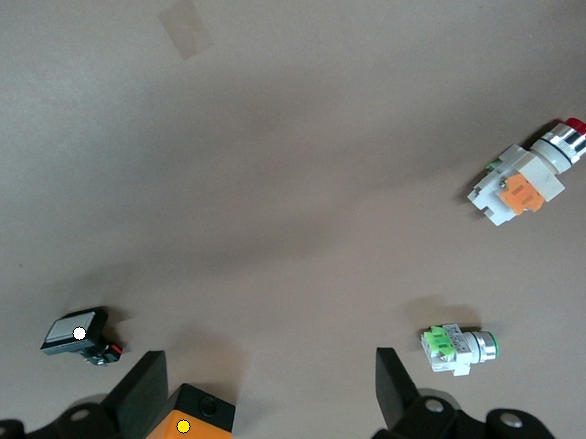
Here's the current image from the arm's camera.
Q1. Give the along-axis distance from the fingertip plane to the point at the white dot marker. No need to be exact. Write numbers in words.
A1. fourteen centimetres

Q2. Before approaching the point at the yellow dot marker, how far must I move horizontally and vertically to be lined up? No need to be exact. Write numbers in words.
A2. left by ten centimetres, then down by sixteen centimetres

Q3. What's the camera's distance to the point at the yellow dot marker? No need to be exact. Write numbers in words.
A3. thirty-five centimetres

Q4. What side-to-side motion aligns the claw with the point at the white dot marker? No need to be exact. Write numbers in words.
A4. left by eighteen centimetres

